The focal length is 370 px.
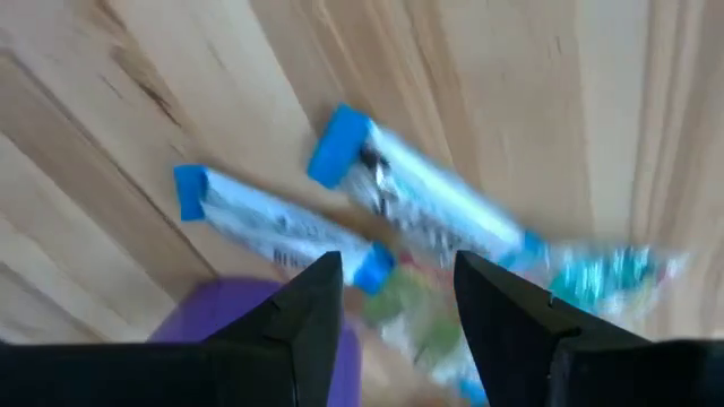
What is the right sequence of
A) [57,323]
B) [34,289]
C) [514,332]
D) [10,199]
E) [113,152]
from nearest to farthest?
[514,332] < [113,152] < [10,199] < [34,289] < [57,323]

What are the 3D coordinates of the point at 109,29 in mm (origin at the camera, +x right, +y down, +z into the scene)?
(-87, -59, 123)

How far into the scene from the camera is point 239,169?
0.493 ft

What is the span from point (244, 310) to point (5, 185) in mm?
131

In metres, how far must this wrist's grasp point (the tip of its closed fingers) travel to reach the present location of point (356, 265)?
0.055

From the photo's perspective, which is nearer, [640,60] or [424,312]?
[640,60]

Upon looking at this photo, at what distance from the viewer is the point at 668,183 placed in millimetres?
127

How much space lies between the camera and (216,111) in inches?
5.35

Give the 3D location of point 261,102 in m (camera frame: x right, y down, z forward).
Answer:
(-0.038, -0.037, 0.131)

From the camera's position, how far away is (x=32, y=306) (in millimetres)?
245

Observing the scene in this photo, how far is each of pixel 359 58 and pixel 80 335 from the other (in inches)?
11.10

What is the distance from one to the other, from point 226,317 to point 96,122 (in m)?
0.101

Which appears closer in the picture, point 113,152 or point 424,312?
point 113,152

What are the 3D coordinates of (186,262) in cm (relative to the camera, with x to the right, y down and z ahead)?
(-9.5, 3.1, 19.2)

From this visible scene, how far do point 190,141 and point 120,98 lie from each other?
0.029 m

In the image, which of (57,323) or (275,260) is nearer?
(275,260)

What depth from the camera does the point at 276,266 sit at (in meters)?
0.183

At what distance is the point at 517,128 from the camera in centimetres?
12.3

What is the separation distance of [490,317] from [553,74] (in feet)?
0.255

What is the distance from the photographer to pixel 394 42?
11.3 centimetres

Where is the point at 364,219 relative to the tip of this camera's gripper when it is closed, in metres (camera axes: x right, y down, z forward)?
(-0.012, -0.012, 0.047)

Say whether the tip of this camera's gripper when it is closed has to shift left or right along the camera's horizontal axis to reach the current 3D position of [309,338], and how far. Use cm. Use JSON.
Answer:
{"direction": "left", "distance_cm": 2.1}

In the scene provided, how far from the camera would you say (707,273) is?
0.484ft

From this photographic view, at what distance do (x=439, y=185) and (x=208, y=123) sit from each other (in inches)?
3.55

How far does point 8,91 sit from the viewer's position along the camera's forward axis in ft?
0.471

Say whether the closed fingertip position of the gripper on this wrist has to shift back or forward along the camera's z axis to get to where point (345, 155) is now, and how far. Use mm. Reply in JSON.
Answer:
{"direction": "forward", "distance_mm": 24}

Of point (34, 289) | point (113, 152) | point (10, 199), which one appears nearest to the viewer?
point (113, 152)
